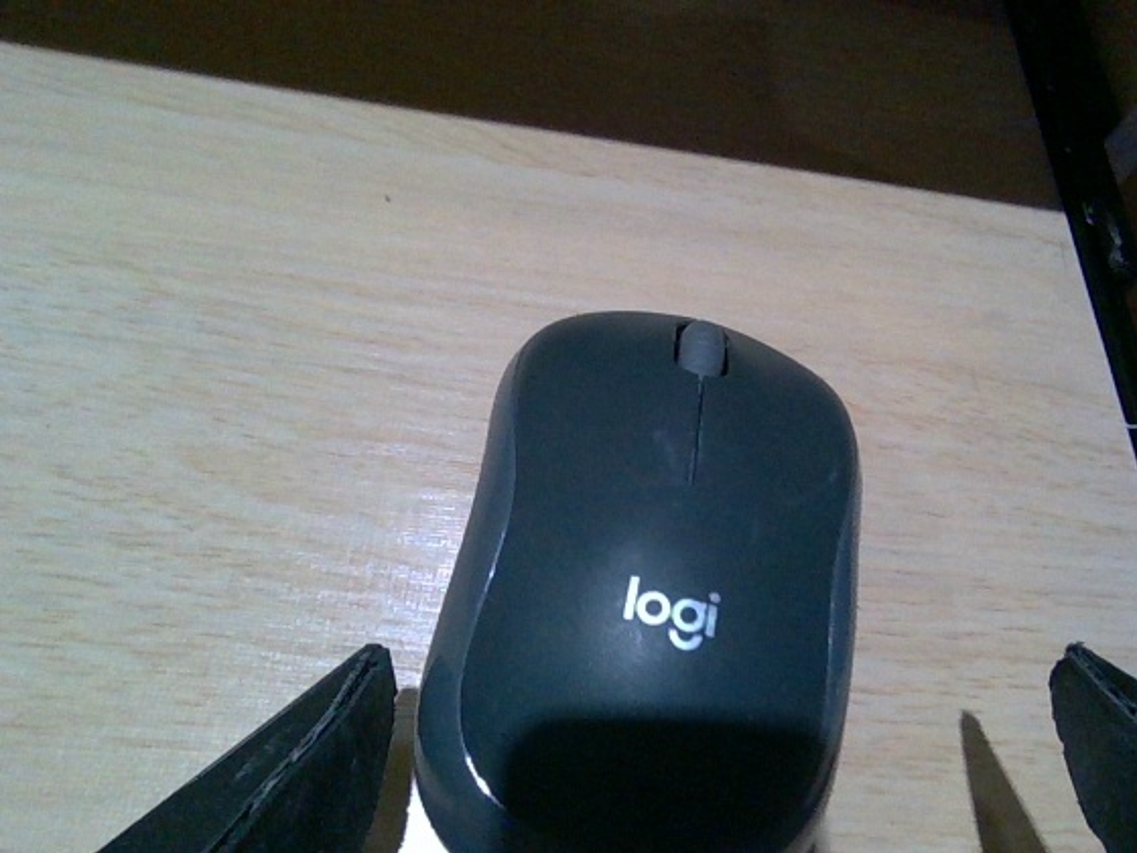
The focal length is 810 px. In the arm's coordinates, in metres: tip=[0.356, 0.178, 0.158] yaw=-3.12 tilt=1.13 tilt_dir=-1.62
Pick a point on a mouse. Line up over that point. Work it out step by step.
Mouse: pixel (634, 705)
Where the gripper would land: (714, 678)
Offset right in the image ≈ -0.011 m
Offset up in the image ≈ -0.006 m
Image right, in the arm's axes = (cos(yaw), sin(yaw)) = (cos(-3.12), sin(-3.12)) = (-1.000, -0.022)
Image up, in the arm's axes = (-sin(yaw), cos(yaw)) = (0.022, -1.000)
Move = offset right × image right + offset up × image up = -0.011 × (-1.000, -0.022) + (-0.006) × (0.022, -1.000) = (0.011, 0.006) m
Goal = tip + move = (0.356, 0.178) + (0.011, 0.006) = (0.367, 0.184) m
Length of the move = √(0.011² + 0.006²) = 0.013 m
Lined up before the move (within 0.02 m)? 0.013 < 0.02, so yes
